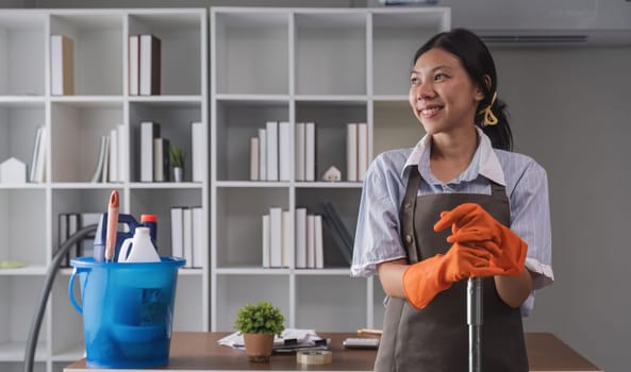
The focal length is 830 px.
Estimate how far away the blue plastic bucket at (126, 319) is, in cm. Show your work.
Opposite edges: (67, 291), (176, 291)
Actual span ≈ 27.6 cm
Span in the image = 176 - 67 = 109 px
Depth = focal length × actual span / span in the image = 830 × 27.6 / 109 = 210.2 cm
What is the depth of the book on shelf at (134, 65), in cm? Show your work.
Opposite edges: (134, 35), (133, 95)
Actual span ≈ 27.3 cm
Span in the image = √((134 - 133)² + (95 - 35)²) = 60 px
Depth = focal length × actual span / span in the image = 830 × 27.3 / 60 = 377.6 cm
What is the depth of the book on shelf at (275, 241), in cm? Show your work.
Opposite edges: (275, 207), (275, 267)
Actual span ≈ 27.3 cm
Span in the image = 267 - 207 = 60 px
Depth = focal length × actual span / span in the image = 830 × 27.3 / 60 = 377.6 cm
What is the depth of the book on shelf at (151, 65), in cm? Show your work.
Opposite edges: (150, 34), (149, 95)
Actual span ≈ 27.7 cm
Span in the image = √((150 - 149)² + (95 - 34)²) = 61 px
Depth = focal length × actual span / span in the image = 830 × 27.7 / 61 = 376.9 cm
